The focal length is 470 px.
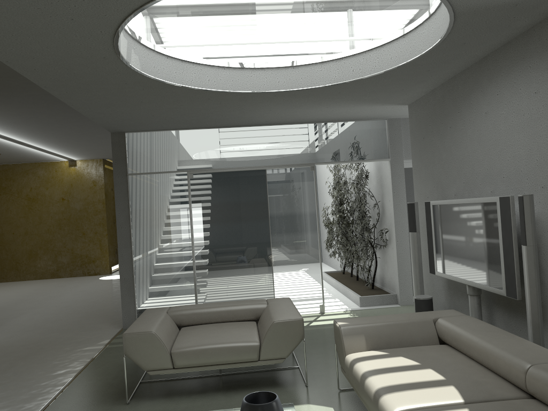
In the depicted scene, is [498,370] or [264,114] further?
[264,114]

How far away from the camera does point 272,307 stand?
4410 millimetres

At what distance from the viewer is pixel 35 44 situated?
320 cm

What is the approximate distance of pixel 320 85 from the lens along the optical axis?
15.7 ft

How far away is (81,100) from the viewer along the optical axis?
472 centimetres

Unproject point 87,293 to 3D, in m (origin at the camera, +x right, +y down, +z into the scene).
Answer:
(-3.95, 1.87, 10.06)

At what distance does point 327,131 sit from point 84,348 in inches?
167

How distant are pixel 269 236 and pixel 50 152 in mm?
7742

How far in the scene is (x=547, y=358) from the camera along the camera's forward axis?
8.35 feet

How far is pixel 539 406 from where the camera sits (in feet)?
7.66

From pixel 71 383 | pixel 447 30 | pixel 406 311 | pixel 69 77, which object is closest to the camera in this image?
pixel 447 30

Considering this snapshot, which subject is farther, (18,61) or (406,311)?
(406,311)

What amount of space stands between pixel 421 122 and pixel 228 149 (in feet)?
8.58

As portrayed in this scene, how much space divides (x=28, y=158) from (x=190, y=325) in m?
10.1

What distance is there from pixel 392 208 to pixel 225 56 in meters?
3.53

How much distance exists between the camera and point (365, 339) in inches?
138

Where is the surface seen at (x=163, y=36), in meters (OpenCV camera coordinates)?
(-0.91, -1.40, 3.92)

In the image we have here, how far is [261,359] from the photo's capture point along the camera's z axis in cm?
390

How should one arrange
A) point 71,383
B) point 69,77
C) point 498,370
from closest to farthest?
point 498,370 → point 69,77 → point 71,383

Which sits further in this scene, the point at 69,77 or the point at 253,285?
the point at 253,285

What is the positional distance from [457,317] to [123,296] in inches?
179

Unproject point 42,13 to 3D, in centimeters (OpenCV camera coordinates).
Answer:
(-134, -111, 274)

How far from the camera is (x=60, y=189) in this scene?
1339 cm
